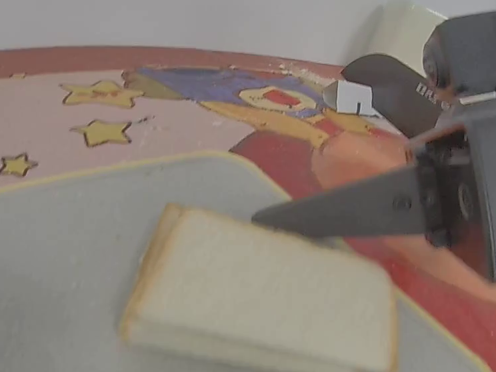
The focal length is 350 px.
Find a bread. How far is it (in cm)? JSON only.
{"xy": [227, 289], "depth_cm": 10.0}
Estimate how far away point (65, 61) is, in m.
0.274
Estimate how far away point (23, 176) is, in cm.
14.2
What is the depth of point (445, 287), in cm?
17.5
